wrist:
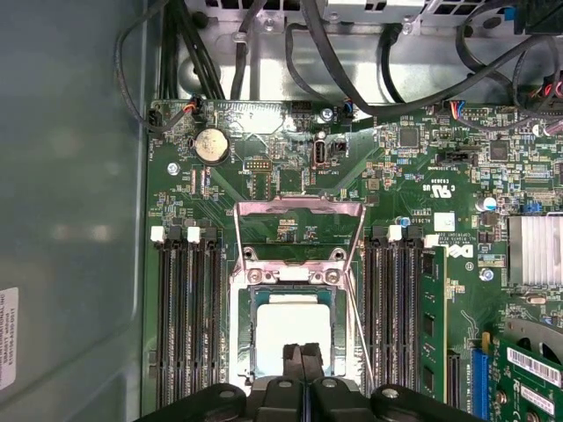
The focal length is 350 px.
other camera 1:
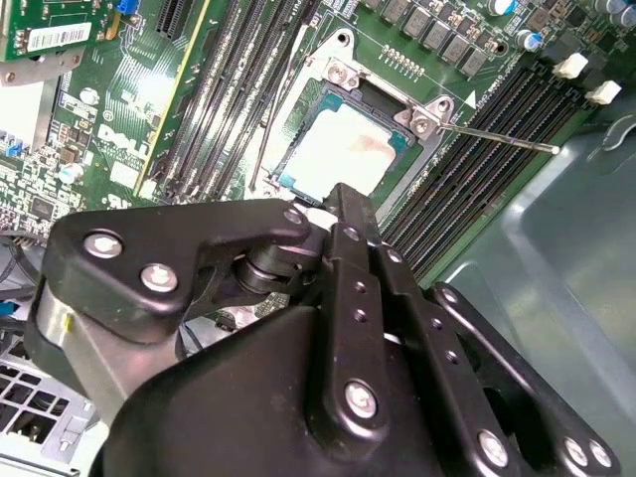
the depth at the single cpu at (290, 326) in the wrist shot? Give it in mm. 204
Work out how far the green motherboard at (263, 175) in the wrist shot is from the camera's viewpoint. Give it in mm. 217
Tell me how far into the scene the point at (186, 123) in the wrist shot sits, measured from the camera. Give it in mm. 217
